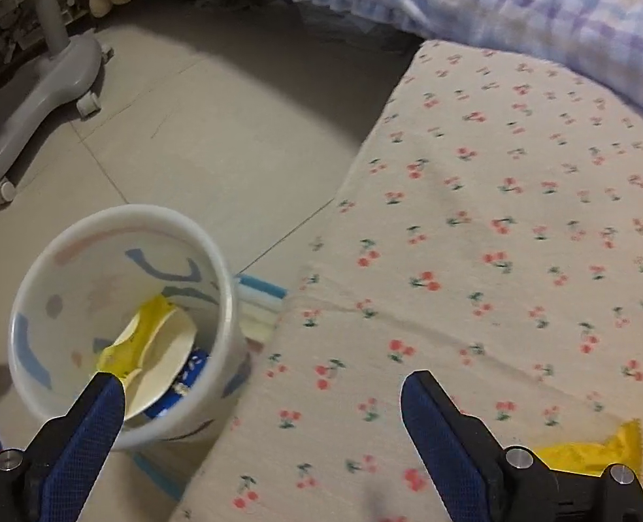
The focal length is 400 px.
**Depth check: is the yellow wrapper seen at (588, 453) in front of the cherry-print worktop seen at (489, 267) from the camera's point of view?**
yes

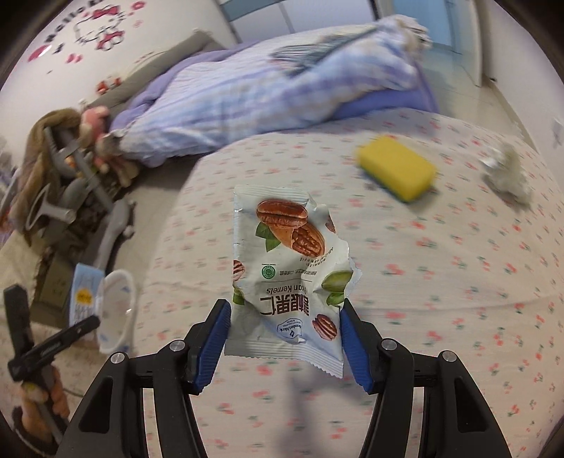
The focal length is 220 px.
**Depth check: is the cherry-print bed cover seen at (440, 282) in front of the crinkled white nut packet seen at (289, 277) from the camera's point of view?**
no

